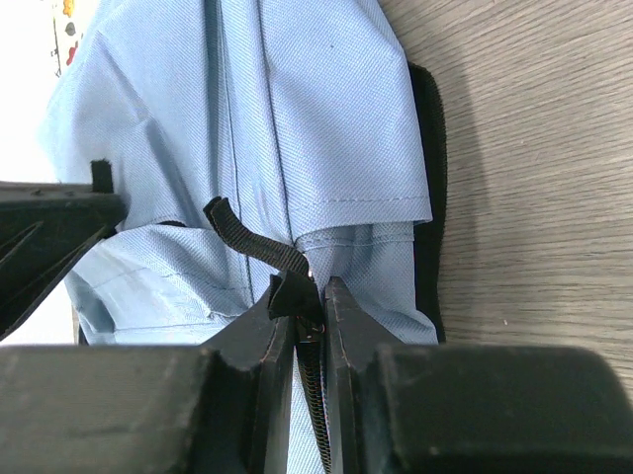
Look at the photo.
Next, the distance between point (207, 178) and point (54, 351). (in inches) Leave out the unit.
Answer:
5.7
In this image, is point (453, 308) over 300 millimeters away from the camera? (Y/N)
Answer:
N.
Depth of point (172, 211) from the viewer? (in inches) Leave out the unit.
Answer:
6.8
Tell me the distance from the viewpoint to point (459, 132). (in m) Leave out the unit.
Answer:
0.192
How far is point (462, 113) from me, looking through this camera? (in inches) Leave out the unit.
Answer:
7.5
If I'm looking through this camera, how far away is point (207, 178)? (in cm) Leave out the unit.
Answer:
17.2
